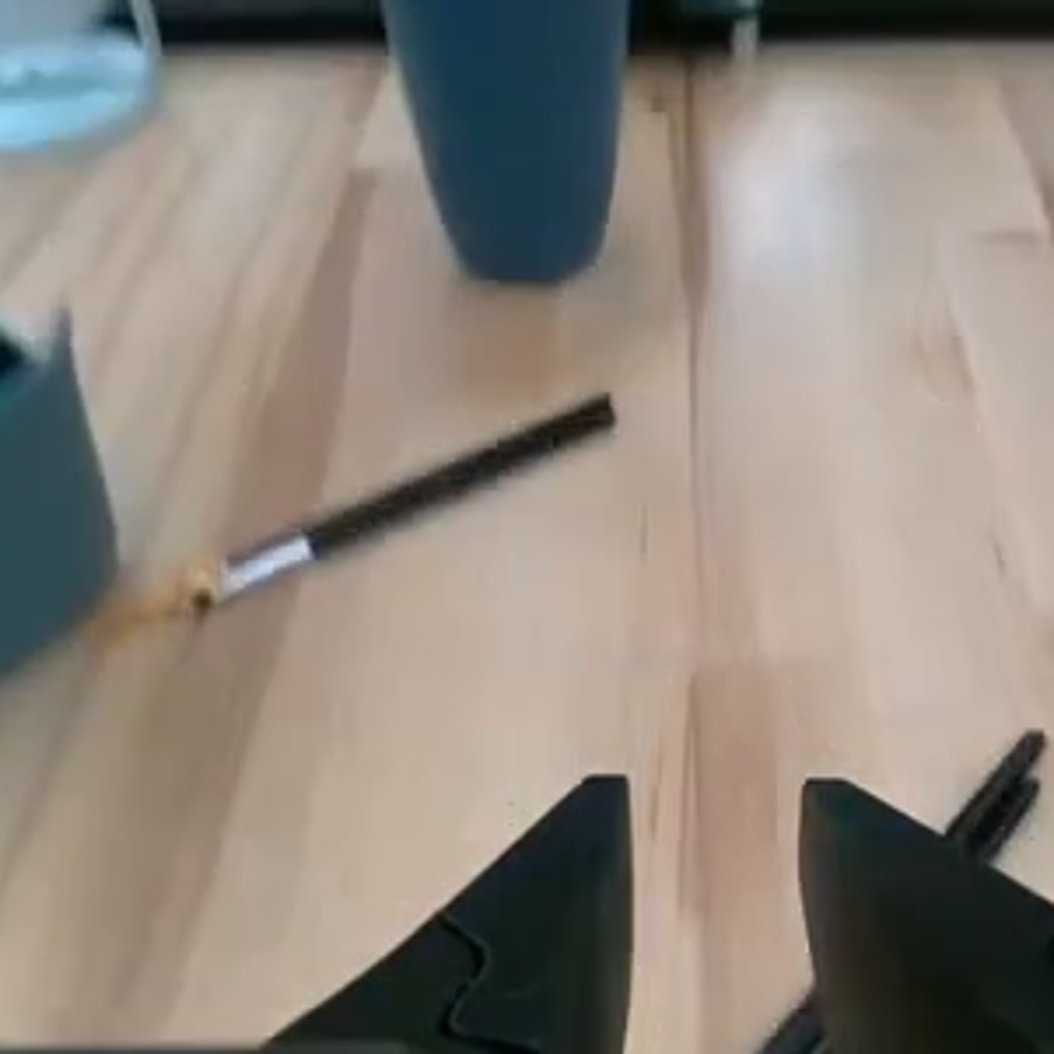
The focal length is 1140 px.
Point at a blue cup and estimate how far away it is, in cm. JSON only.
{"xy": [512, 64], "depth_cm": 34.1}
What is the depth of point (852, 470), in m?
0.35
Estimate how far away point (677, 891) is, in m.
0.26
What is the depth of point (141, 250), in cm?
43.5
